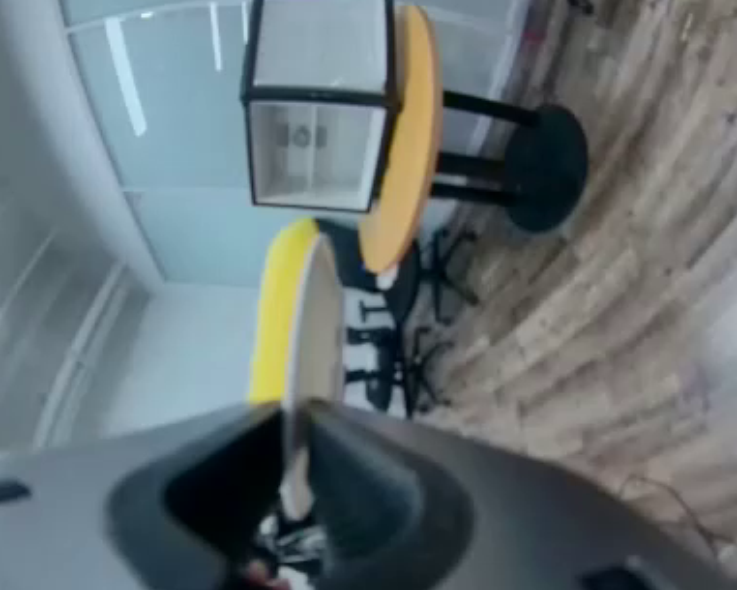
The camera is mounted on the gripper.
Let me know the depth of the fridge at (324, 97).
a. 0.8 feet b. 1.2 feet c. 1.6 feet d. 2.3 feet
d

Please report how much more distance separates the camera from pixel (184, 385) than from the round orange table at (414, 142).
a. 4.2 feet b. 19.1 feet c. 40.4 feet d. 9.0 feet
a

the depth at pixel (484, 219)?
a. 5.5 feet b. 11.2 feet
a

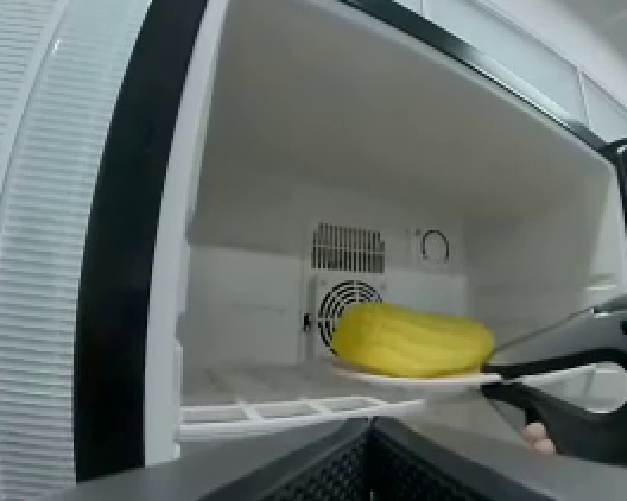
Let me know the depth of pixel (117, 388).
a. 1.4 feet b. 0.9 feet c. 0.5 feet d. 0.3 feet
d

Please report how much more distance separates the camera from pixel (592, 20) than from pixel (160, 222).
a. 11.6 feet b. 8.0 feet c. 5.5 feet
c

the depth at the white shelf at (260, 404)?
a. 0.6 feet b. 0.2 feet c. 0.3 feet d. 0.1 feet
a

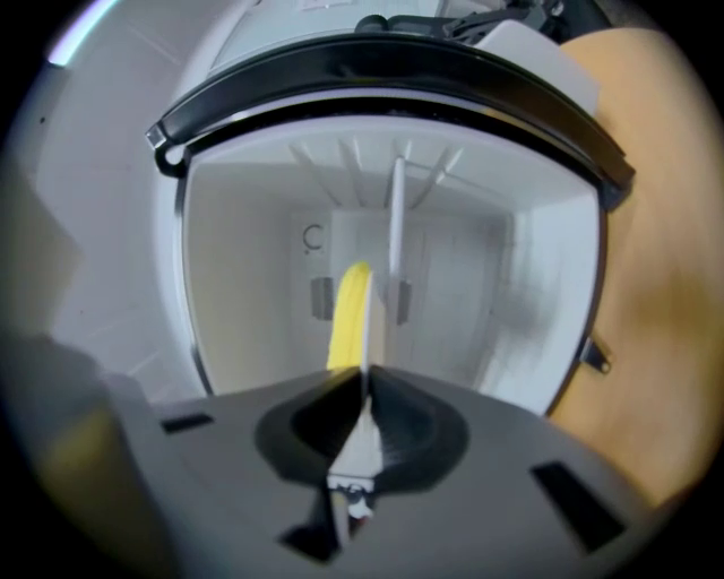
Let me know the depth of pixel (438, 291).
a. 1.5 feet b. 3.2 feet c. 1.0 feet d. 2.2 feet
c

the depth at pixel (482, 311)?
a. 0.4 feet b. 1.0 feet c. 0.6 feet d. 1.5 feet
b

